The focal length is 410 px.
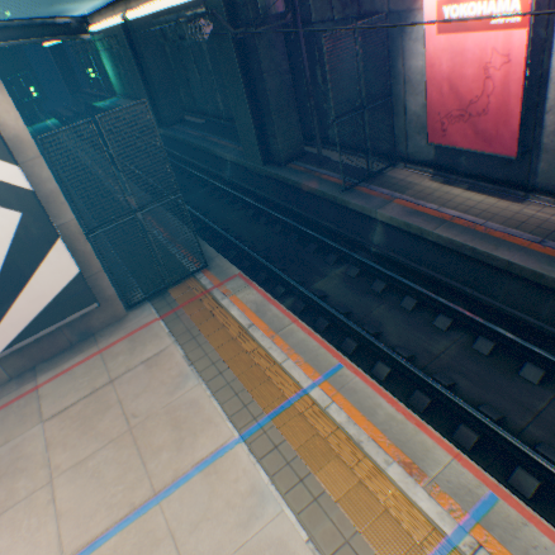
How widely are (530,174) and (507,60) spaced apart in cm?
314

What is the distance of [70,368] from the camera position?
958 centimetres

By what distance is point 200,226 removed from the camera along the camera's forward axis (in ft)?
53.6

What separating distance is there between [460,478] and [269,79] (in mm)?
13716

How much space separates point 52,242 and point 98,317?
2.79 m

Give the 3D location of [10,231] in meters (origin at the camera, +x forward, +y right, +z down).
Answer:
(7.57, -5.18, -0.92)

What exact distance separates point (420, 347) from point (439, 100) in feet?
22.1

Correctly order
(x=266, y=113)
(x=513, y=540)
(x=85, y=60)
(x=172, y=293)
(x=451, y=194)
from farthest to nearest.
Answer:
(x=85, y=60), (x=266, y=113), (x=451, y=194), (x=172, y=293), (x=513, y=540)

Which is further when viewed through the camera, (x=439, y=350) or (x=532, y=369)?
(x=439, y=350)

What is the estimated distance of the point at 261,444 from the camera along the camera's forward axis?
281 inches

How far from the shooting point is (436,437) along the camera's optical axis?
6659 millimetres

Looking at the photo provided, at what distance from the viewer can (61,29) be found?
6.13 meters

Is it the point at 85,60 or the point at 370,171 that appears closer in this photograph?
the point at 370,171

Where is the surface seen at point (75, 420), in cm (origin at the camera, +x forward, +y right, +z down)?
(833, -411, 285)

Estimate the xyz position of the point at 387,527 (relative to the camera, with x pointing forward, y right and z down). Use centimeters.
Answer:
(585, 145, 331)

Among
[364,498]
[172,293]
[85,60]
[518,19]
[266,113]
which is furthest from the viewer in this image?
[85,60]

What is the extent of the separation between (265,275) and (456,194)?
617 centimetres

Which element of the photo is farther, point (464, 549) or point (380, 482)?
point (380, 482)

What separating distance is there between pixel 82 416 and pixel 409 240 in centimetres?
930

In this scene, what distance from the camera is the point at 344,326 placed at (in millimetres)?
10357

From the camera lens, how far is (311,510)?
620cm

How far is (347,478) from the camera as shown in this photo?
643 cm

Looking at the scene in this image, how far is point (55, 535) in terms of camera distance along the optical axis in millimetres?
6619
